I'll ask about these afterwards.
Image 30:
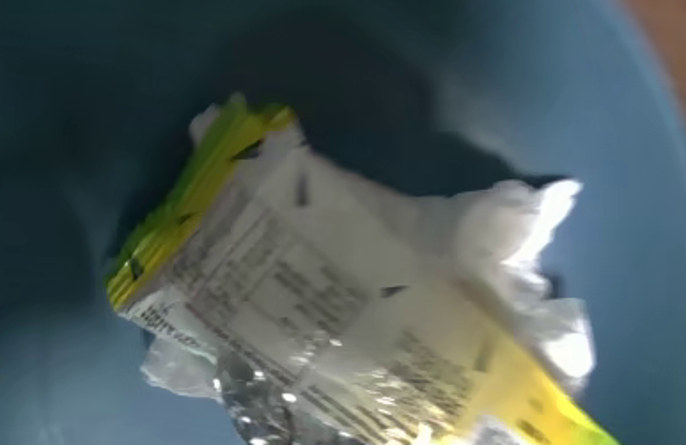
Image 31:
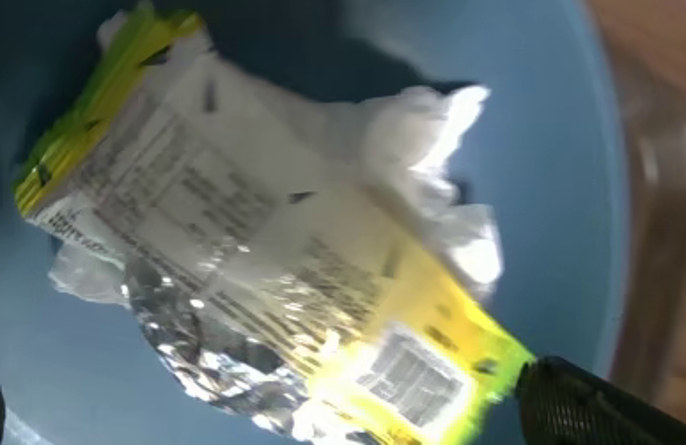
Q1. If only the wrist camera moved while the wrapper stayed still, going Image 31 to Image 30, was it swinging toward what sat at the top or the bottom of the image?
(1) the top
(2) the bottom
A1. 1

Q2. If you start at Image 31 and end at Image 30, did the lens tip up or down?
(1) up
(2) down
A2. 1

